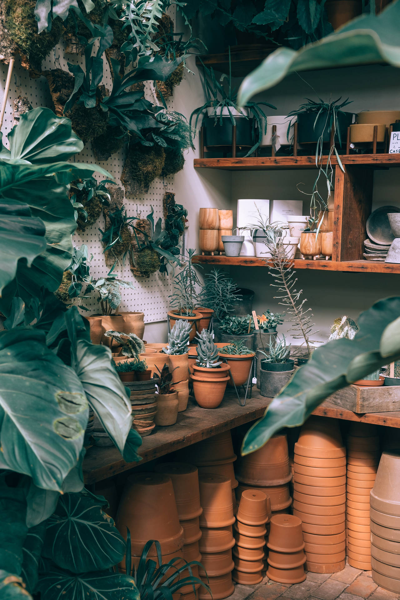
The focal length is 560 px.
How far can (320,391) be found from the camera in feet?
1.77

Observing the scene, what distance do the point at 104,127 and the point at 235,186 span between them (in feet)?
4.30

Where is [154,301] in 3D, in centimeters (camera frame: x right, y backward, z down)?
(-22, -268, 1)

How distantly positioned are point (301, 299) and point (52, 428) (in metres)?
2.21

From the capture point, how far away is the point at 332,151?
102 inches

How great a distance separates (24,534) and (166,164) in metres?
1.87

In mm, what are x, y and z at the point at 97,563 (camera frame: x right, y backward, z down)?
(-259, -1403, 664)

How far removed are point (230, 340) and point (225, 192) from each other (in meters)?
1.01

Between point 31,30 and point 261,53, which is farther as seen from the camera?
point 261,53

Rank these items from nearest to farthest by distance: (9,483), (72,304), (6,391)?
(6,391) < (9,483) < (72,304)

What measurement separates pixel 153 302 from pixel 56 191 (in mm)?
1416

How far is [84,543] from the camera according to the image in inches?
55.6

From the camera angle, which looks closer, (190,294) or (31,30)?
(31,30)

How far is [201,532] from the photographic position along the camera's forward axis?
2193 mm

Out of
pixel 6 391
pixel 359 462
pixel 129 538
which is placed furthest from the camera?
pixel 359 462

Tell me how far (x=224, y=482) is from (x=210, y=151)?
1.67 meters

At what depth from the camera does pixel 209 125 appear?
2.82m

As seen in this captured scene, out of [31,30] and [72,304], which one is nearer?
[31,30]

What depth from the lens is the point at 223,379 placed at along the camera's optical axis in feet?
7.36

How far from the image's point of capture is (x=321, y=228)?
8.83ft

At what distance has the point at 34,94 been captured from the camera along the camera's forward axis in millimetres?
1949

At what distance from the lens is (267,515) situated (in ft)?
7.97

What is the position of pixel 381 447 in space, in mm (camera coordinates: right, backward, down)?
(899, -2768, 732)
